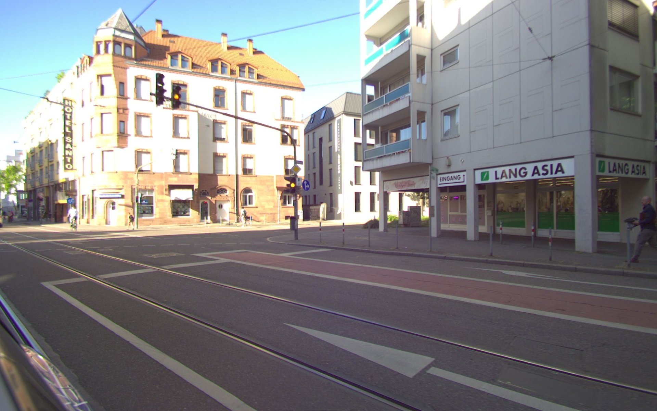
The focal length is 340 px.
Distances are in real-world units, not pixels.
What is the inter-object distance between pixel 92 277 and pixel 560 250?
14310mm

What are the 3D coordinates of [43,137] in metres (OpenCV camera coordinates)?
(-40.48, -9.33, 49.39)

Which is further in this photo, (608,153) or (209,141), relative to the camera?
(209,141)

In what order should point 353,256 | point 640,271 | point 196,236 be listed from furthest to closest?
point 196,236 > point 353,256 > point 640,271

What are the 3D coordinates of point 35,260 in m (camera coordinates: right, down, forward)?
(-8.89, 1.69, 10.55)

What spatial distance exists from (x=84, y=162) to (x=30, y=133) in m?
28.6

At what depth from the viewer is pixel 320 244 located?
1551 centimetres

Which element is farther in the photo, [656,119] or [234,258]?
[656,119]

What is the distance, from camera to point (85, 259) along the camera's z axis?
11.0 meters

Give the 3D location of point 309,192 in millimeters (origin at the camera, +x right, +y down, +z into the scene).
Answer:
(-790, -642, 19769)

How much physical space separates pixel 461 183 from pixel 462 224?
20.1 ft

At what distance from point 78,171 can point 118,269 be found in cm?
3616

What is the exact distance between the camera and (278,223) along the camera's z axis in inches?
1440

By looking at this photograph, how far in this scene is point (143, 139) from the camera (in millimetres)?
33952

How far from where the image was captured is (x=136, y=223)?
31027 mm

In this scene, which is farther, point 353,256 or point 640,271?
point 353,256

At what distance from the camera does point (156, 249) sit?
13.9m

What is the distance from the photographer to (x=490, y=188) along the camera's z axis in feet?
63.3

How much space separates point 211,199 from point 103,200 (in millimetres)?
10037

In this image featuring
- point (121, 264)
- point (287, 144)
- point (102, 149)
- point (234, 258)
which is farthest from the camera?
point (287, 144)

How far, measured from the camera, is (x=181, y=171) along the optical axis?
114 feet

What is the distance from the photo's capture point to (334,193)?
46.0 metres

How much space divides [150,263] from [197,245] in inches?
223
